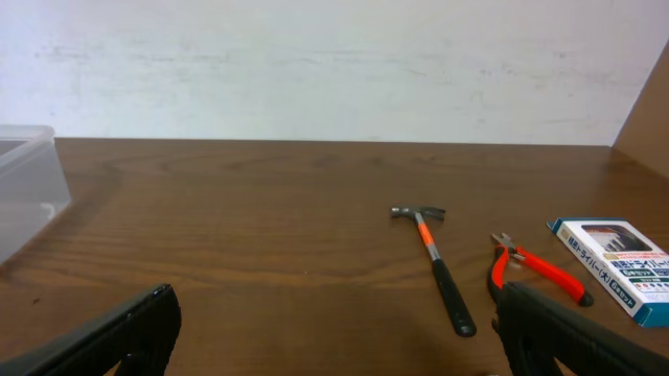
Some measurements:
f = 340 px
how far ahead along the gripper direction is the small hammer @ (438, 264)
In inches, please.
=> 8.0 inches
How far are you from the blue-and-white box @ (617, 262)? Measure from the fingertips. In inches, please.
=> 14.5 inches
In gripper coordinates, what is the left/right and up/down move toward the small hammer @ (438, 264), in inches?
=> 4.2 inches right and 5.5 inches down
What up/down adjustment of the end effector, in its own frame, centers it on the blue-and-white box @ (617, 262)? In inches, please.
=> 5.2 inches down
